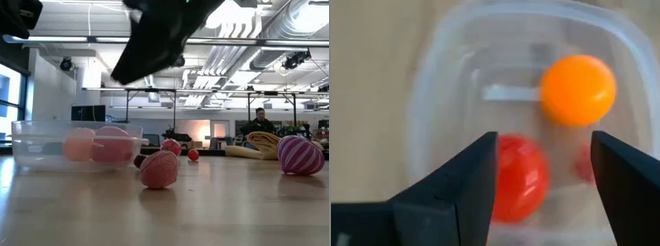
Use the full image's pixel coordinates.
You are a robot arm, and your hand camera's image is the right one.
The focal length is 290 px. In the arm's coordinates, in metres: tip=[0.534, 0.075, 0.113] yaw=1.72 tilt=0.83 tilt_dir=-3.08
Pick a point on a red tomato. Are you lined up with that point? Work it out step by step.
Red tomato: pixel (518, 177)
Going straight down, the gripper lands at: (528, 177)
Error right in the picture ≈ -0.006 m
Error up in the picture ≈ 0.000 m
Picture right, in the arm's axes = (cos(yaw), sin(yaw)) = (cos(1.72), sin(1.72)) = (-0.149, 0.989)
Picture up, in the arm's axes = (-sin(yaw), cos(yaw)) = (-0.989, -0.149)
Move = error right × picture right + error up × picture up = -0.006 × (-0.149, 0.989) + 0.000 × (-0.989, -0.149) = (0.001, -0.006) m
Target = tip + move = (0.534, 0.075) + (0.001, -0.006) = (0.535, 0.069) m
Distance to move = √(0.001² + (-0.006)²) = 0.006 m
Lined up (within 0.02 m)? 0.006 < 0.02, so yes
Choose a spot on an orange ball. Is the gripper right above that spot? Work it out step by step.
Orange ball: pixel (578, 91)
Going straight down, the gripper lands at: (528, 177)
Error right in the picture ≈ 0.035 m
Error up in the picture ≈ 0.060 m
Picture right, in the arm's axes = (cos(yaw), sin(yaw)) = (cos(1.72), sin(1.72)) = (-0.149, 0.989)
Picture up, in the arm's axes = (-sin(yaw), cos(yaw)) = (-0.989, -0.149)
Move = error right × picture right + error up × picture up = 0.035 × (-0.149, 0.989) + 0.060 × (-0.989, -0.149) = (-0.065, 0.026) m
Target = tip + move = (0.534, 0.075) + (-0.065, 0.026) = (0.469, 0.101) m
Distance to move = √((-0.065)² + 0.026²) = 0.070 m
Lined up (within 0.02 m)? 0.070 ≥ 0.02, so no
